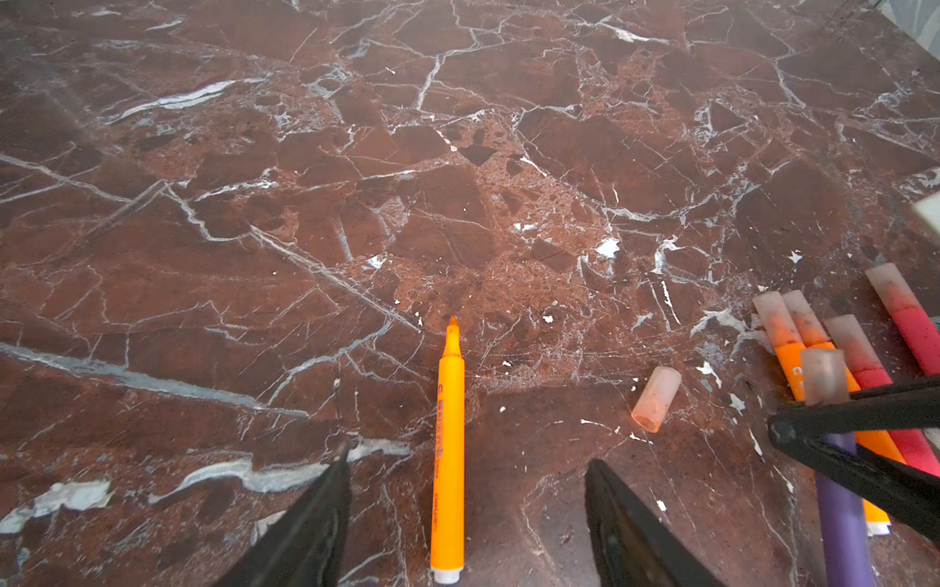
### In this image, how far are the gripper's fingertips from the uncapped orange pen seen at (x=449, y=407), in cm? No need to be exact. Use a full sentence.
The Euclidean distance from the gripper fingertips to the uncapped orange pen seen at (x=449, y=407) is 9 centimetres.

### The loose cap, left or right of the fingertips, and how much, in cm? No need to be exact. Use a full sentence.
Taken left-right from the claw, the loose cap is located 11 centimetres to the right.

### Is the purple pen seen at (x=843, y=502) left or right of the robot hand? Use a full sentence.
The lateral correction needed for the purple pen seen at (x=843, y=502) is to the right.

### What is the projected distance from the fingertips to the loose cap along the approach direction, in cm? No need to be exact. Use a full sentence.
Ignoring sideways offset, the loose cap is ahead of the fingertips along the approach axis by 8 centimetres.

